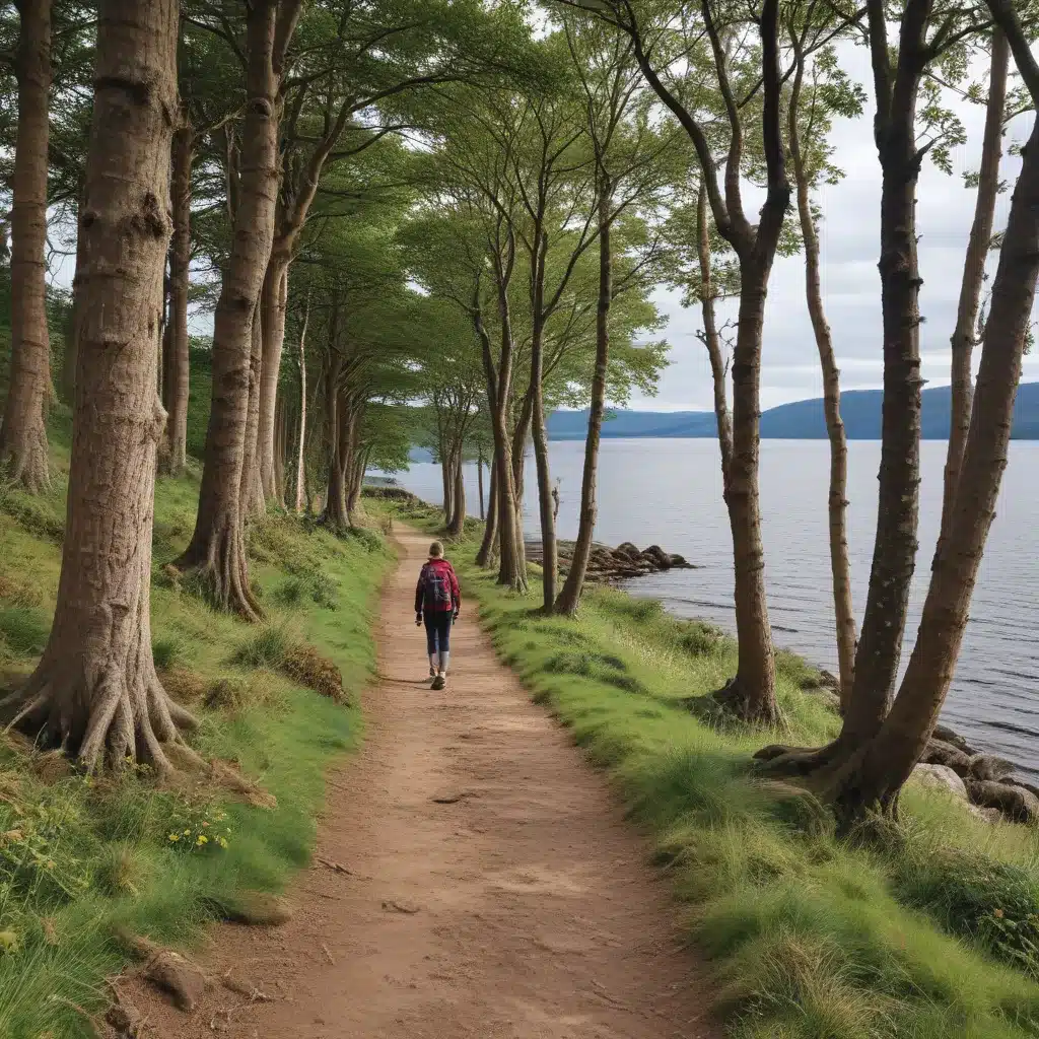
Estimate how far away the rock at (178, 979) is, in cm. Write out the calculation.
Endpoints: (150, 955), (199, 998)
Real size ≈ 31.1 cm
Apparent size = √((199 - 150)² + (998 - 955)²) = 65 px
Focal length ≈ 840 px
Depth = focal length × real size / apparent size = 840 × 31.1 / 65 = 401.9 cm
